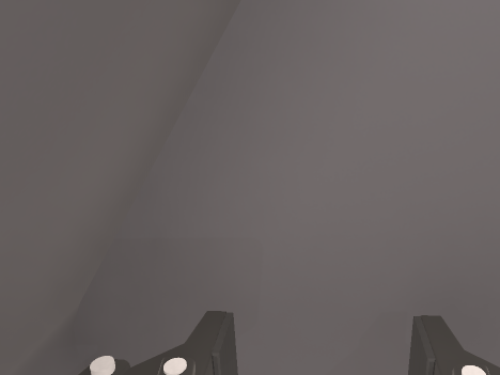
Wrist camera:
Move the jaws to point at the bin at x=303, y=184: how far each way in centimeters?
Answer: 0.5 left and 4.1 up
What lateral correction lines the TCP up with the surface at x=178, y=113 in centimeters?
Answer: 3.6 left
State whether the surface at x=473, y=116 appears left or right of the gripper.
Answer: right
